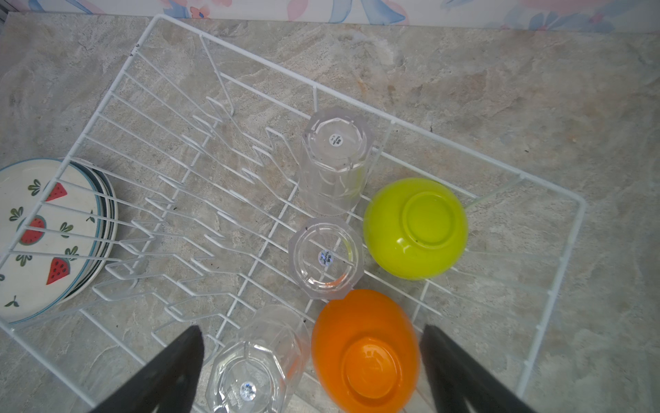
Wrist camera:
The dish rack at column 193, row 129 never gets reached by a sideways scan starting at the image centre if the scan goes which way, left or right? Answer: Right
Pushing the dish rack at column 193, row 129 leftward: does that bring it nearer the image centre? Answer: No
